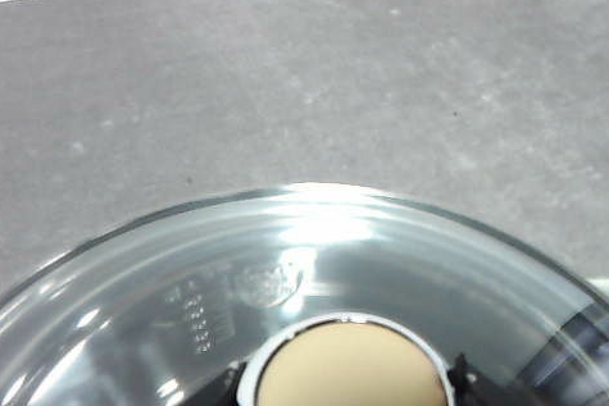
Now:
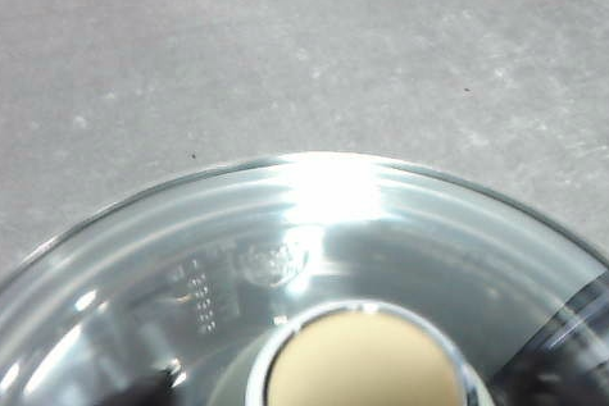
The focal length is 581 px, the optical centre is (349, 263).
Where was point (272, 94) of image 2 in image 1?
[266, 119]
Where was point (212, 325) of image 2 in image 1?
[207, 346]
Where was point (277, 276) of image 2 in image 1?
[272, 296]
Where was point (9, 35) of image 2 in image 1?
[8, 64]
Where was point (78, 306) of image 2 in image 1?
[78, 326]
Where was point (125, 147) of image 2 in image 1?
[121, 173]
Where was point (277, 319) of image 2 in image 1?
[271, 337]
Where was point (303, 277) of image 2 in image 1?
[297, 297]
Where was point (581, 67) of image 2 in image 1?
[566, 91]
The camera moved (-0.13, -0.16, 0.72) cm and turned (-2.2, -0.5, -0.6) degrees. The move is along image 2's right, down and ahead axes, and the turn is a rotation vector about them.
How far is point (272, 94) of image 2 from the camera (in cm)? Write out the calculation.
Match in image 1: (266, 119)
Lens distortion: small
With the camera's turn undone = (266, 119) rotated by (2.2, 0.5, 0.6) degrees = (272, 94)
Disparity in x = 272 - 272 = 0 px, too small to triangulate
Depth by eye: about 45.0 cm
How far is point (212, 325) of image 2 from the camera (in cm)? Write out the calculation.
Match in image 1: (207, 346)
Lens distortion: small
With the camera's turn undone = (207, 346) rotated by (2.2, 0.5, 0.6) degrees = (212, 322)
Disparity in y = 322 - 325 = -3 px, too small to triangulate
Depth by eye: about 22.3 cm
